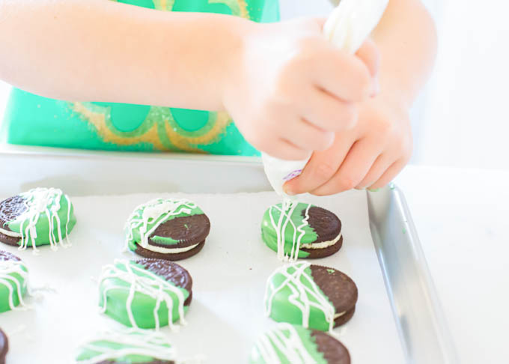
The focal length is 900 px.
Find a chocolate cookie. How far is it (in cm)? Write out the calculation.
Pixel: (145, 292)
Opposite edges: (99, 289), (191, 295)
Apparent size = √((191 − 99)² + (295 − 289)²) = 92 px
Actual size ≈ 4.8 cm
Distance from the camera = focal length × actual size ÷ apparent size = 900 × 4.8 ÷ 92 = 47.0 cm
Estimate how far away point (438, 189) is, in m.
0.607
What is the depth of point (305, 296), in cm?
46.8
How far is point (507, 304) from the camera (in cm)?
48.3
